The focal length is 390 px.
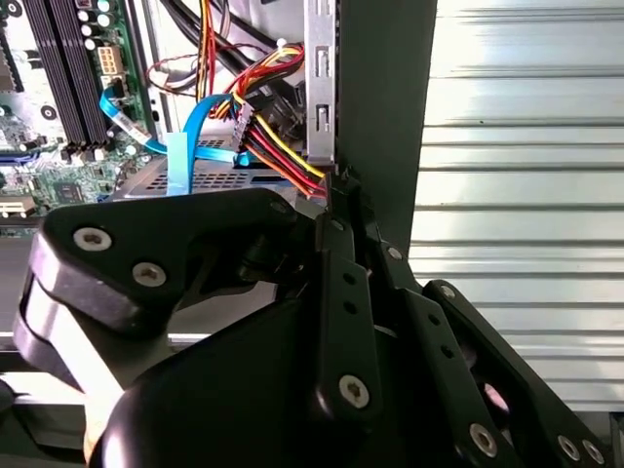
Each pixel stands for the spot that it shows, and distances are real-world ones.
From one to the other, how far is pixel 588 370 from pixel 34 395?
719mm

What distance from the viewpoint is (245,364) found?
0.070 meters

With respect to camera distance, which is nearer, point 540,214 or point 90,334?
point 90,334

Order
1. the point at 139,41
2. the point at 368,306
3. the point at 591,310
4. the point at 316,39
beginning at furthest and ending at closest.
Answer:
the point at 591,310 → the point at 139,41 → the point at 316,39 → the point at 368,306

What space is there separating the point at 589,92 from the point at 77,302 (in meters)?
0.390

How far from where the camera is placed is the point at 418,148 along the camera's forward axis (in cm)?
16.7

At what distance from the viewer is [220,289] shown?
0.110 m

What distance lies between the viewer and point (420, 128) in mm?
162

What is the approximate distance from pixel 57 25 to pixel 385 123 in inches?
10.69

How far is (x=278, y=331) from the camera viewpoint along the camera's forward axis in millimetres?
81

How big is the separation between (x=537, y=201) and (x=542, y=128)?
0.072m

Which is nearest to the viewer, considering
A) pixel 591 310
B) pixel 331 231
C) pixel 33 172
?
pixel 331 231

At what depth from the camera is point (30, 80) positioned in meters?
0.307

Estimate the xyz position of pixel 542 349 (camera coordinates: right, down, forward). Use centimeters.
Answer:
(27.9, 14.2, 46.0)

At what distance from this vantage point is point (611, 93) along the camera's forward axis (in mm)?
316

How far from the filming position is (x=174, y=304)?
71mm

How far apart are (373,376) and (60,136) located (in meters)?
0.361

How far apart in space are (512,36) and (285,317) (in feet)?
1.040

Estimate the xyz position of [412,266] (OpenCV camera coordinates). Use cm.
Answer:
(10.9, 3.7, 41.0)

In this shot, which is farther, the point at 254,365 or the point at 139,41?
the point at 139,41

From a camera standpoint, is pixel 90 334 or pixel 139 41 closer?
pixel 90 334

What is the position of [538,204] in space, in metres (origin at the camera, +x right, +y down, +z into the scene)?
(0.220, -0.027, 0.369)

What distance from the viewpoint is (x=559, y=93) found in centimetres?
31.8
